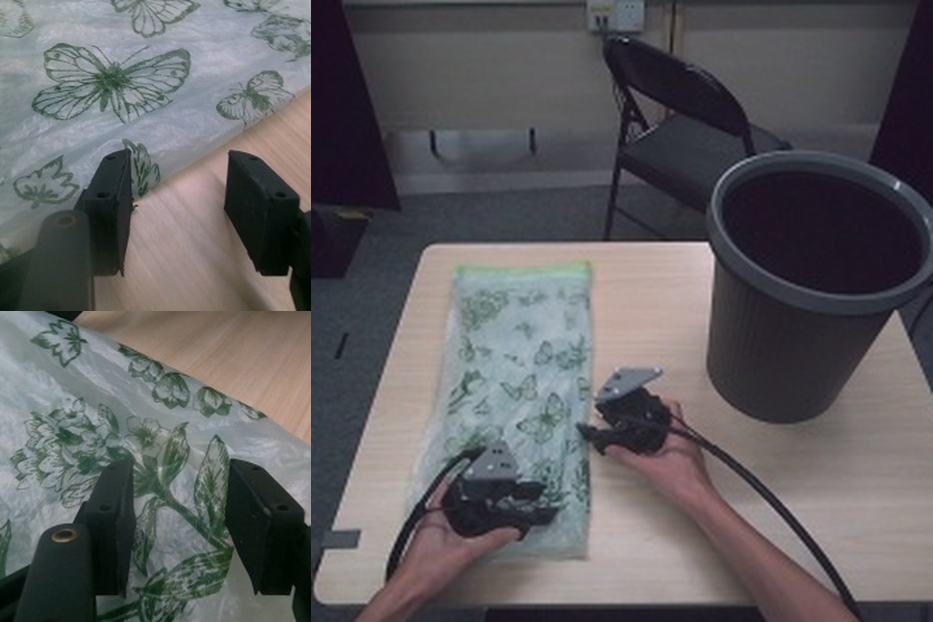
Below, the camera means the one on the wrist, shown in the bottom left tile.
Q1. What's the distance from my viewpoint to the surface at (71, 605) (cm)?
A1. roughly 4.8 cm

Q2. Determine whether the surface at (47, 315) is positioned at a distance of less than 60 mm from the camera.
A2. no

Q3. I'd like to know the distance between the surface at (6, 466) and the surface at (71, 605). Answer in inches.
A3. roughly 2.5 in

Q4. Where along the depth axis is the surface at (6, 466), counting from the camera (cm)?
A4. roughly 9.5 cm

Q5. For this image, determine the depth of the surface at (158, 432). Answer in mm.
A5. roughly 113 mm

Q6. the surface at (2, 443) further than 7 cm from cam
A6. yes

